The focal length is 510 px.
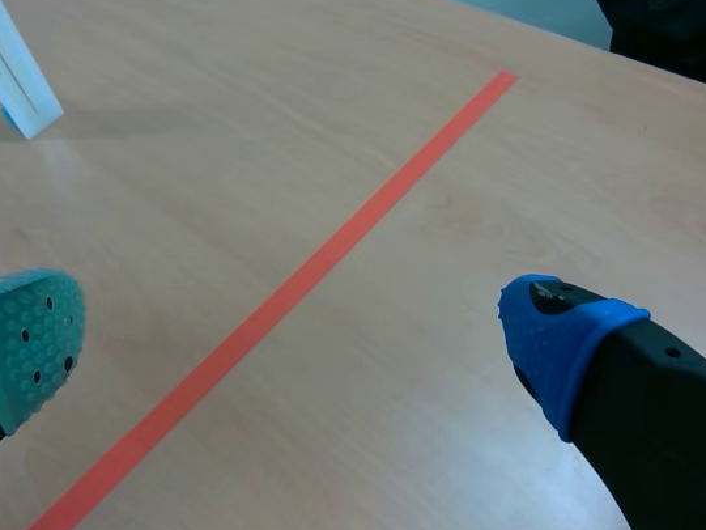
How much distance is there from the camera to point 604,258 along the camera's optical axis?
39.9 cm

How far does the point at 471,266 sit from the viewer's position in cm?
39.4

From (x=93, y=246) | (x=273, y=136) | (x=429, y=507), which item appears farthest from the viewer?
(x=273, y=136)

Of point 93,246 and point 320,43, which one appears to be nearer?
point 93,246

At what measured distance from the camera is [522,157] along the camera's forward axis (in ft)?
1.524

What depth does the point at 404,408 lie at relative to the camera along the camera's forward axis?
0.329 metres

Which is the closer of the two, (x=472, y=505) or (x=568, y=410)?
(x=568, y=410)

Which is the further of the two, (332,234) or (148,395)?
(332,234)

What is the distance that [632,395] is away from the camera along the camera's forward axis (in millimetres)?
79

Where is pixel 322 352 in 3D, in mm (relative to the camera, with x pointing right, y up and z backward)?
(-21, -61, -352)

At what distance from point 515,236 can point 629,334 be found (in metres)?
0.343

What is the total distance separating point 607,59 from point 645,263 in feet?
0.892

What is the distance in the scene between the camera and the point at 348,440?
0.317 metres

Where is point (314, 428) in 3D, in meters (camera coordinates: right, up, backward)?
(-0.025, -0.104, -0.321)

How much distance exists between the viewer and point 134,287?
15.13 inches

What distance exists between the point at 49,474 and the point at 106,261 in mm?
163

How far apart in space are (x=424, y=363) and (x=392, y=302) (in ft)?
0.169

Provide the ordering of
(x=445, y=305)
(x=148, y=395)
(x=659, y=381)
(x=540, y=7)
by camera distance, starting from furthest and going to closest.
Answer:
(x=540, y=7)
(x=445, y=305)
(x=148, y=395)
(x=659, y=381)

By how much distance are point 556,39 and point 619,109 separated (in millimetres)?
125

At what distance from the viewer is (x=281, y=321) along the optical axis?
0.367 meters

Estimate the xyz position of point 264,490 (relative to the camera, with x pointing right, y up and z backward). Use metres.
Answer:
(-0.053, -0.135, -0.299)

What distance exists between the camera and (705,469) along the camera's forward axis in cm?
6.6

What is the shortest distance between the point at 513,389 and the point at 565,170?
0.715ft
